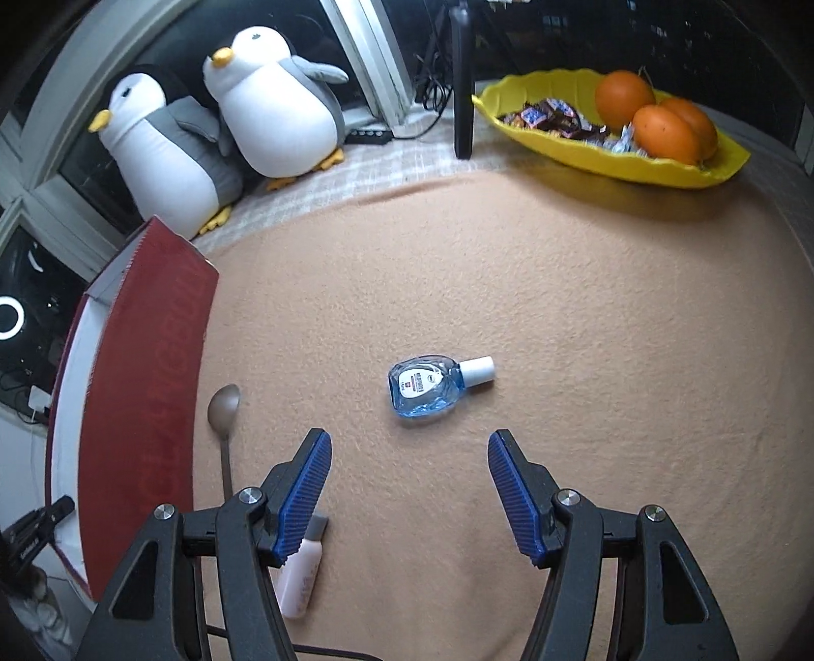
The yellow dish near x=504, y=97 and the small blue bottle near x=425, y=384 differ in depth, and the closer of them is the small blue bottle.
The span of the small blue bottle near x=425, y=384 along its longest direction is 55 millimetres.
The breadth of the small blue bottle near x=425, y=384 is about 28 millimetres.
